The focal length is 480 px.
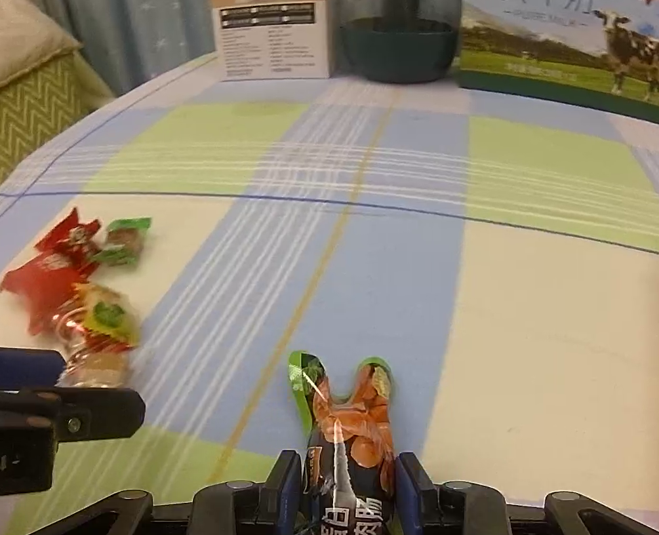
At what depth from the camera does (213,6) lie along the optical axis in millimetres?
505

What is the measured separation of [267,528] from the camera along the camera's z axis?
8.7 cm

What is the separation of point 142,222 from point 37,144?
0.953 m

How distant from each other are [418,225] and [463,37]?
293 millimetres

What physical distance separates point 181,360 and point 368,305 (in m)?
0.092

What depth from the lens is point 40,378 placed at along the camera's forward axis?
18.3 centimetres

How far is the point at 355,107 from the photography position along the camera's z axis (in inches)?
17.72

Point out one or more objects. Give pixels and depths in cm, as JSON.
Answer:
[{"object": "dark sausage packet", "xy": [347, 484], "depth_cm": 12.6}]

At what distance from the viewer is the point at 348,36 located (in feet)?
1.647

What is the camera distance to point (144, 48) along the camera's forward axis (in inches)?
45.18

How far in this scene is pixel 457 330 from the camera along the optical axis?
220mm

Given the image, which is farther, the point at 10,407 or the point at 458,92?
the point at 458,92

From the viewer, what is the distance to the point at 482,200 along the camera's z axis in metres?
0.306

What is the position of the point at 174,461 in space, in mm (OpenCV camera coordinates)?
(-62, 74, 175)

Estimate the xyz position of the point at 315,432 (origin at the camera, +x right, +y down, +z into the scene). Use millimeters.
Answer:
(-5, 50, 144)

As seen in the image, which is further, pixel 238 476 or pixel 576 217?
pixel 576 217

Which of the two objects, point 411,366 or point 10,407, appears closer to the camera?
point 10,407

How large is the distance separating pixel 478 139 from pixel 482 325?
0.213 metres
